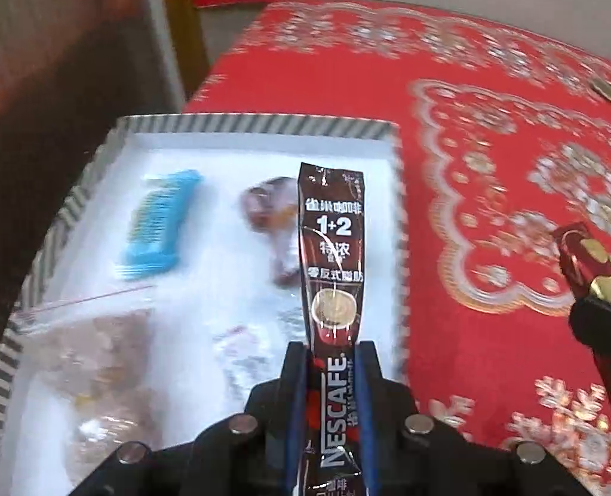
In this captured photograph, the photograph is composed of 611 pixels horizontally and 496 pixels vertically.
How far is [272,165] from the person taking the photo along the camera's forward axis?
275mm

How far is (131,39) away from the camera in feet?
1.658

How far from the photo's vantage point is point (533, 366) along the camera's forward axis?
18.2cm

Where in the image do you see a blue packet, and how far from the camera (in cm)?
(160,225), 21.9 cm

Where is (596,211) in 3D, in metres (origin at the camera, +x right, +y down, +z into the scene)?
(0.262, -0.036, 0.254)

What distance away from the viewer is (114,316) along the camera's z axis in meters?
0.176

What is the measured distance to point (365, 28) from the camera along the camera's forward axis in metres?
0.456

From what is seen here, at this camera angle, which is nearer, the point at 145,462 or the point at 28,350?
the point at 145,462

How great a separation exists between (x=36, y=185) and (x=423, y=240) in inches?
17.58

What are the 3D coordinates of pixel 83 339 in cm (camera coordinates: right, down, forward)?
(-11.3, 4.5, 15.7)

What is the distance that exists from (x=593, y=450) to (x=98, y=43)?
713mm

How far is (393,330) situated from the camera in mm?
186

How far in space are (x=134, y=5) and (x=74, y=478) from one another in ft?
2.179

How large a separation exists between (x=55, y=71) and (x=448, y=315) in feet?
1.708

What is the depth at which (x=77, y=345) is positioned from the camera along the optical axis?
0.154m

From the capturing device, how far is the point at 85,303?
0.181 meters

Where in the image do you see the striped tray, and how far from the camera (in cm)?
[401,218], 20.1 cm

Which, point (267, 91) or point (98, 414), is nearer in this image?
point (98, 414)

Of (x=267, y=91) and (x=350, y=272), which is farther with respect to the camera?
(x=267, y=91)
